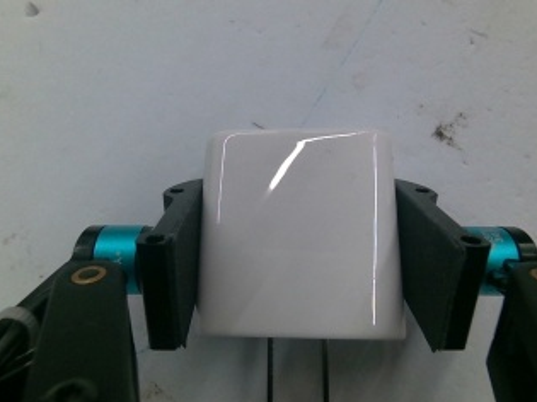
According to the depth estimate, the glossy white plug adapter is 0.076 m from the camera.
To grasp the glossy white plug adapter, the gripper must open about 0.041 m.
